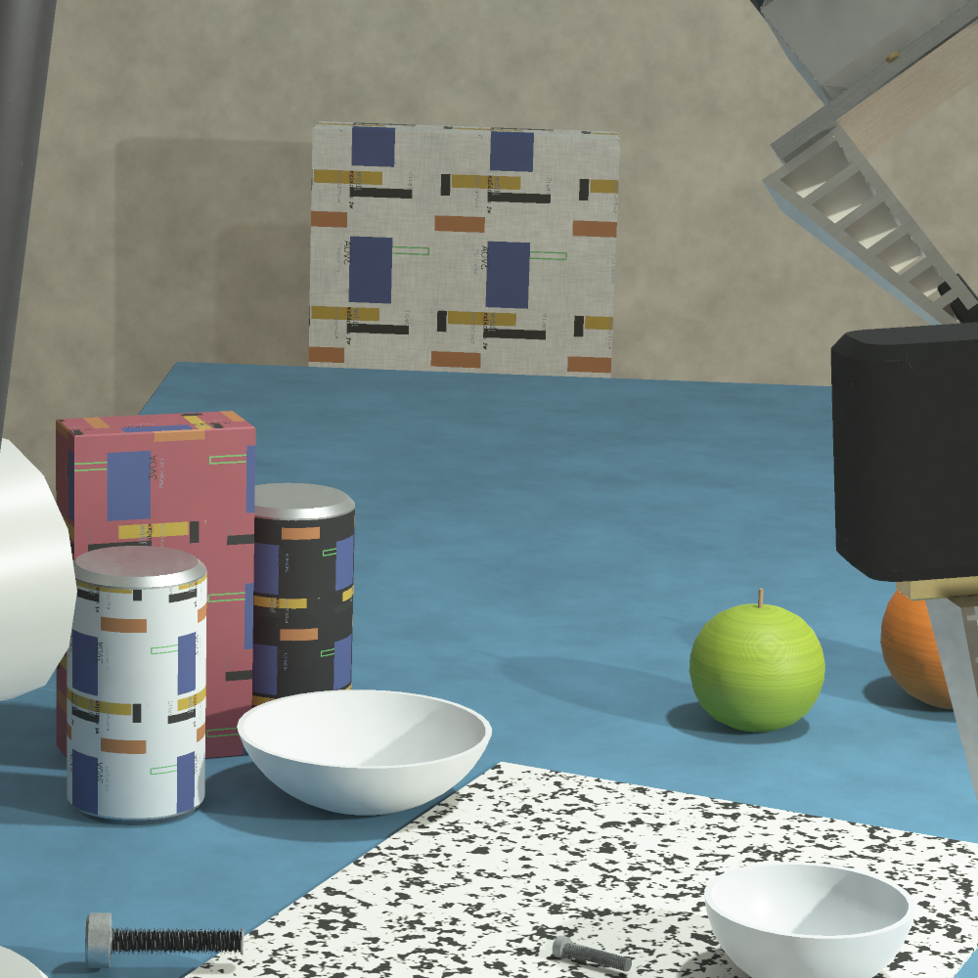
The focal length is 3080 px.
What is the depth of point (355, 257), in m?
3.695
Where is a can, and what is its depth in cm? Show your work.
Location: (302, 590)
Opposite edges: (302, 692), (305, 483)
Size in the image = √((305 - 302)² + (692 - 483)²) = 209 px
Real size ≈ 11.1 cm
Distance from the camera = focal length × real size / size in the image = 3080 × 11.1 / 209 = 163.6 cm
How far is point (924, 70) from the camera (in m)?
0.775
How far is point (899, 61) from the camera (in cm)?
77.3
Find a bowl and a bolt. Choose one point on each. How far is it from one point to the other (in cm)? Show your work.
Bowl: at (808, 912), depth ≈ 132.5 cm
Bolt: at (151, 941), depth ≈ 127.9 cm
Difference across the image ≈ 27.8 cm
Depth difference = 132.5 - 127.9 = 4.6 cm
Distance = √(difference across the image² + depth difference²) = √(27.8² + 4.6²) = 28.2 cm
